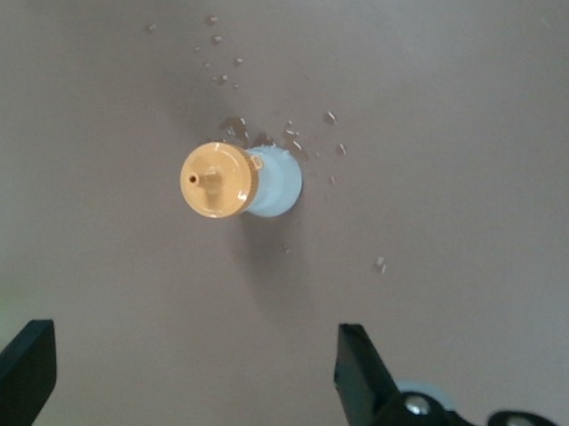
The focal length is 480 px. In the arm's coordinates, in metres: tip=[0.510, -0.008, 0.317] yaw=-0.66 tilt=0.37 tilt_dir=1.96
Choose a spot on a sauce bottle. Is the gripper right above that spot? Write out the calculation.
Sauce bottle: at (270, 183)
Where the gripper would land: (325, 239)
Gap right in the picture ≈ -0.020 m
Gap up in the picture ≈ 0.053 m
Picture right, in the arm's axes = (cos(yaw), sin(yaw)) = (cos(-0.66), sin(-0.66)) = (0.790, -0.613)
Picture up, in the arm's axes = (-sin(yaw), cos(yaw)) = (0.613, 0.790)
Move = gap right * picture right + gap up * picture up = -0.020 * (0.790, -0.613) + 0.053 * (0.613, 0.790) = (0.017, 0.054) m
Goal = tip + move = (0.510, -0.008) + (0.017, 0.054) = (0.527, 0.046) m
Length of the move = sqrt(0.017^2 + 0.054^2) = 0.057 m
Lined up (within 0.02 m)? 0.057 >= 0.02, so no
